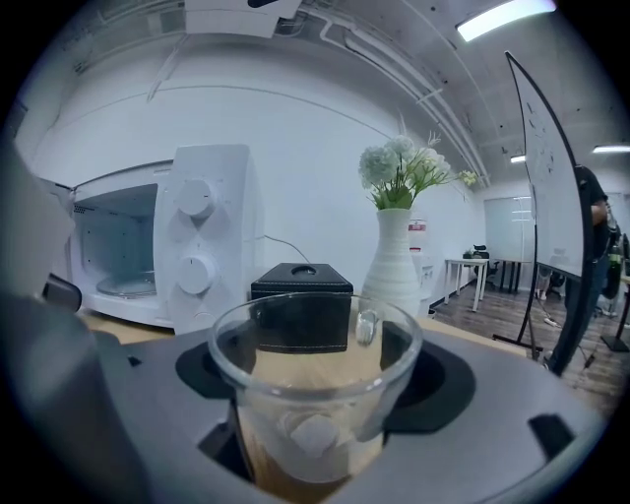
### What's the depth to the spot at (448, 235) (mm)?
It's roughly 2002 millimetres from the lens.

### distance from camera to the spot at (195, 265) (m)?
Its depth is about 0.12 metres.

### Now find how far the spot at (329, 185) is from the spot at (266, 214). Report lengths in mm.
Around 530 millimetres, point to point.

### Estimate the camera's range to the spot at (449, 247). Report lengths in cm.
I'd estimate 202 centimetres.

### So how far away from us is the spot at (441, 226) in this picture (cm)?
It's roughly 189 centimetres from the lens.

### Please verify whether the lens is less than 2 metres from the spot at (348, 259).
Yes

